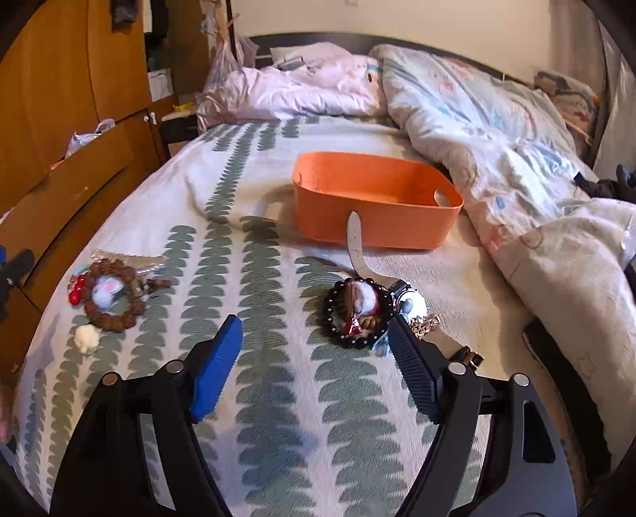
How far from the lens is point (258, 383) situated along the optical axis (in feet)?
0.55

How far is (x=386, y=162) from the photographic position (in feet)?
1.11

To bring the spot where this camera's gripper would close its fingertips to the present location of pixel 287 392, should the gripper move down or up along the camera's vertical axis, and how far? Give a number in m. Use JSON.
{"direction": "down", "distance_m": 0.063}

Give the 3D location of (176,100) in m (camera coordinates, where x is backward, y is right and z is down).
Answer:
(-1.341, -1.017, -1.140)

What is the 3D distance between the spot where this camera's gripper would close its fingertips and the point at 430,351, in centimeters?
6.5

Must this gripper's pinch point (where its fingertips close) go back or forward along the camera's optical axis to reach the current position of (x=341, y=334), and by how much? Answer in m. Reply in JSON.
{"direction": "forward", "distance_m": 0.062}

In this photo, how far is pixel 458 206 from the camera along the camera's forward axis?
0.751ft

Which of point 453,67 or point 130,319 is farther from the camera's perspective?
point 453,67

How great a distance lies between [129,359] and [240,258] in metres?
0.18

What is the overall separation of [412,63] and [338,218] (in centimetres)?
97.9

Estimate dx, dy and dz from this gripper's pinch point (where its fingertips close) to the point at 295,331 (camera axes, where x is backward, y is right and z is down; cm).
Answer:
(-6.9, -1.7, 2.7)

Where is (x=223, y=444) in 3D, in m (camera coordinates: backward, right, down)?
(-0.130, -0.066, 0.137)

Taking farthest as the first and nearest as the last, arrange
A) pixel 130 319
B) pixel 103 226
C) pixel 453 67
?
pixel 453 67 → pixel 103 226 → pixel 130 319

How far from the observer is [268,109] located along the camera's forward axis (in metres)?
0.69

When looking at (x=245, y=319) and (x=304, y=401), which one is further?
(x=245, y=319)

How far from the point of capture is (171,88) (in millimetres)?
1275

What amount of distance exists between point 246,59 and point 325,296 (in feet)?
4.66

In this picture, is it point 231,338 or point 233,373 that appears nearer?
point 231,338

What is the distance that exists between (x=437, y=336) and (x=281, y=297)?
15.0 cm

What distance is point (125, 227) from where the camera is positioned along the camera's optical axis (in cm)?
32.6

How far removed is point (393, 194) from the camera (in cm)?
36.6

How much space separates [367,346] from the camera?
18.6 cm

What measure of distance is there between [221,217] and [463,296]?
319 millimetres

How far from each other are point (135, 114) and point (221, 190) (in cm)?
127.4

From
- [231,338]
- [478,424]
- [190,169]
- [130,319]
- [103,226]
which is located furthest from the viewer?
[190,169]

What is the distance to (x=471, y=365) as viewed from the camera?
0.16m

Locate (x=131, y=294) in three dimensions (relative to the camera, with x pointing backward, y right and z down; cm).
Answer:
(-22.0, -20.6, 4.4)
